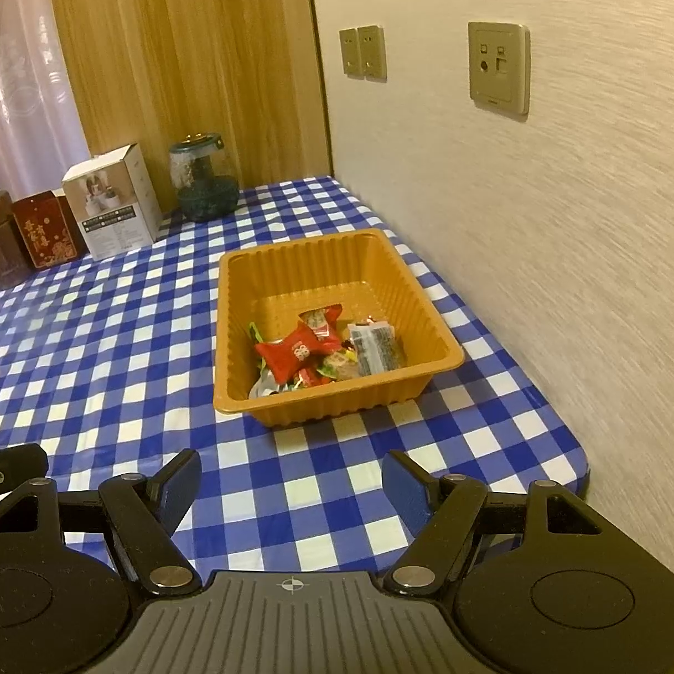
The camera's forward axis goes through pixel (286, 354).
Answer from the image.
Input: Identify the red snack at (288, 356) and give its position relative to the camera as x, y, z in m, using the axes x right, y down, z forward.
Output: (-0.003, -0.002, 0.417)
